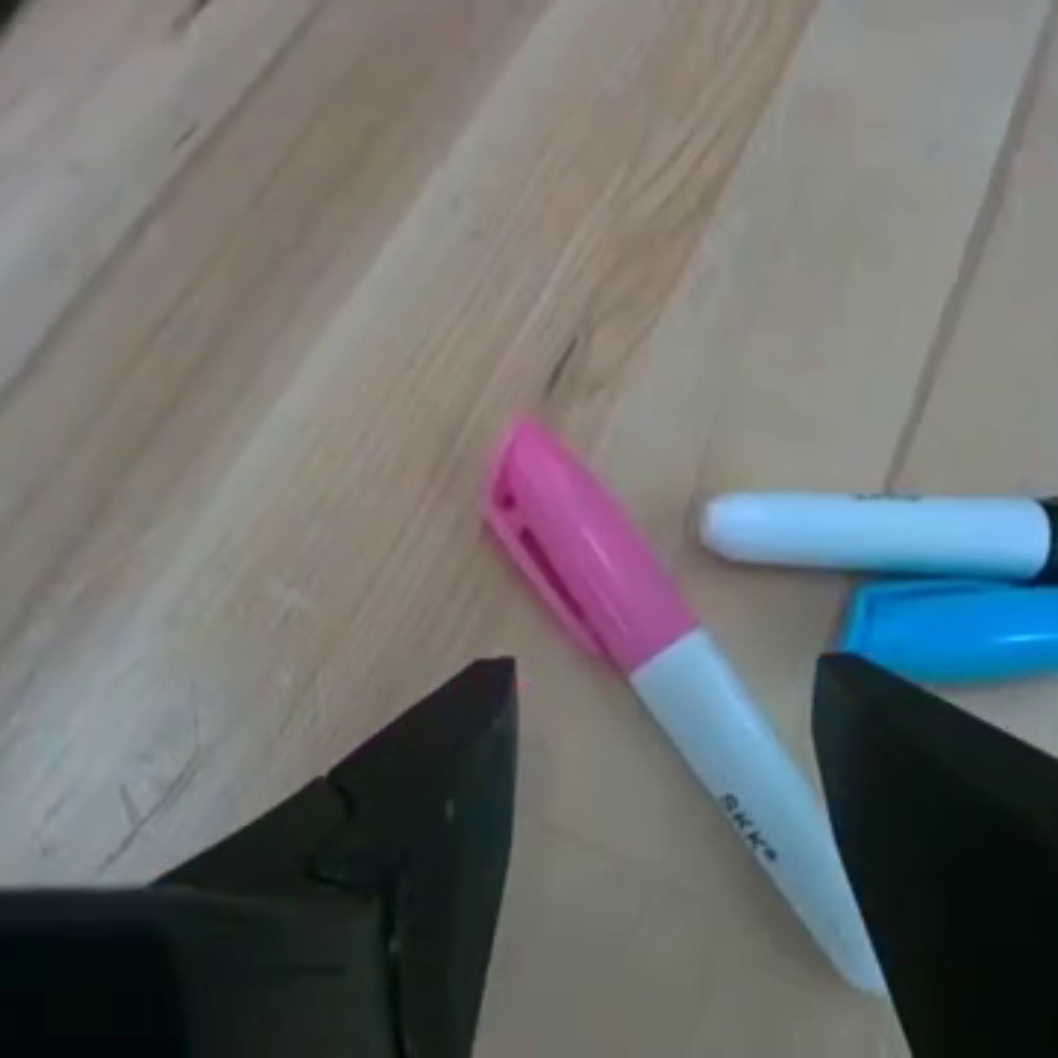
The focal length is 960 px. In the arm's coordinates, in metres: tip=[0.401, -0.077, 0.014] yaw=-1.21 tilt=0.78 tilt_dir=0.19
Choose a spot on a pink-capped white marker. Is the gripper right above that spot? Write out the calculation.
Pink-capped white marker: at (668, 683)
Spot straight below the gripper: (637, 744)
Gap right in the picture: about 0.002 m
Gap up in the picture: about 0.006 m
Picture right, in the arm's axes = (cos(yaw), sin(yaw)) = (cos(-1.21), sin(-1.21)) = (0.353, -0.936)
Picture up, in the arm's axes = (-sin(yaw), cos(yaw)) = (0.936, 0.353)
Move = gap right * picture right + gap up * picture up = 0.002 * (0.353, -0.936) + 0.006 * (0.936, 0.353) = (0.006, 0.000) m
New position = tip + move = (0.401, -0.077) + (0.006, 0.000) = (0.407, -0.077) m
Distance to move = sqrt(0.006^2 + 0.000^2) = 0.006 m
Lined up (within 0.02 m)? 0.006 < 0.02, so yes
